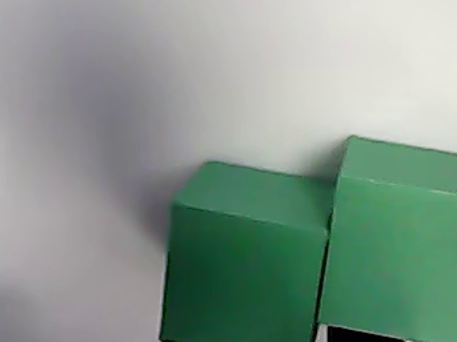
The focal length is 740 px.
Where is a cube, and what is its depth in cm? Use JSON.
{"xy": [416, 214], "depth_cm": 8.6}
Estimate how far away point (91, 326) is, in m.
0.116
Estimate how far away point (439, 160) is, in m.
0.093
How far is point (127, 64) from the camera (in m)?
0.102
